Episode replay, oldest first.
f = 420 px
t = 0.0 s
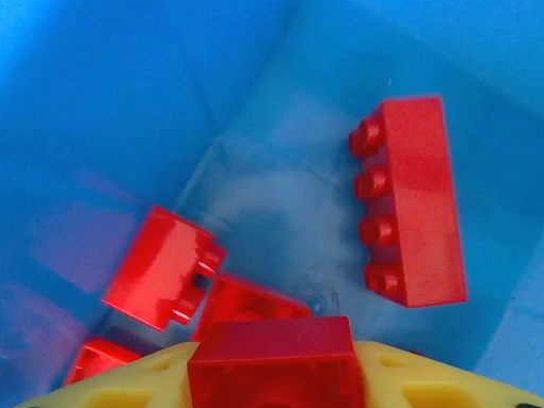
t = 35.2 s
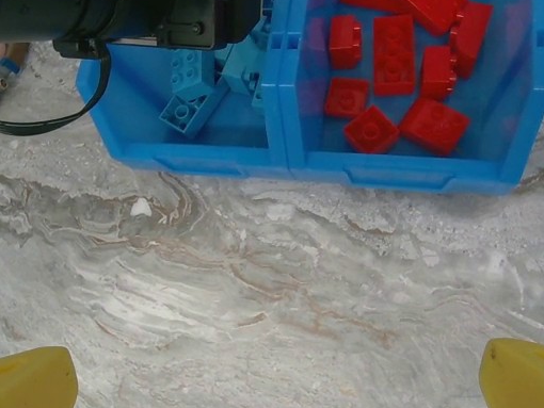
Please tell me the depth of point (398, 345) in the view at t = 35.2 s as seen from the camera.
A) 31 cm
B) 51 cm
A

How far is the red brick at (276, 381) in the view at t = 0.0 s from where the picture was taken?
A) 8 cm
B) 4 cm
A

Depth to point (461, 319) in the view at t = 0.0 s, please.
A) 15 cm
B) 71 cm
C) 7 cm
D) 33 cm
A

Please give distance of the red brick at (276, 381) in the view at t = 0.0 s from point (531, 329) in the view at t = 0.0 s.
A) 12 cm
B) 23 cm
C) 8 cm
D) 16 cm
A

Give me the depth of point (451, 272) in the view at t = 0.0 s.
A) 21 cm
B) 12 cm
B

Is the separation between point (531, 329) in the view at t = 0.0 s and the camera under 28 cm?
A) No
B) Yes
B

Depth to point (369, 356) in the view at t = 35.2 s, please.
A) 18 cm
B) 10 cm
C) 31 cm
C

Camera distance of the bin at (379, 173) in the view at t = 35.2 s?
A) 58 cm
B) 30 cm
B

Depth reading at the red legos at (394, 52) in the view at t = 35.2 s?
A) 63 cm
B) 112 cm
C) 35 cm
C

